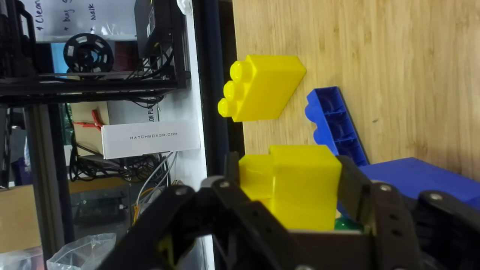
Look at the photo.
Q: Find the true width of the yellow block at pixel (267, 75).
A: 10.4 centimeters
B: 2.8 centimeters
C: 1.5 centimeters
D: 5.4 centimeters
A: A
